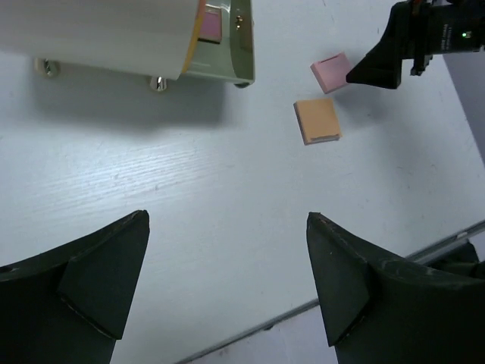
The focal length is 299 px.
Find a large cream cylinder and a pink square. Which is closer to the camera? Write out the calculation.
Large cream cylinder: pixel (98, 26), depth: about 19.1 cm
Pink square: pixel (331, 72), depth: about 49.4 cm
Compare the depths: 19.1 < 49.4
Answer: large cream cylinder
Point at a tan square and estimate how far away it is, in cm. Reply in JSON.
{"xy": [316, 120], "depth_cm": 46.2}
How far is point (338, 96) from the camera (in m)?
0.499
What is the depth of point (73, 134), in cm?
34.5
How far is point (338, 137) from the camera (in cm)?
47.8
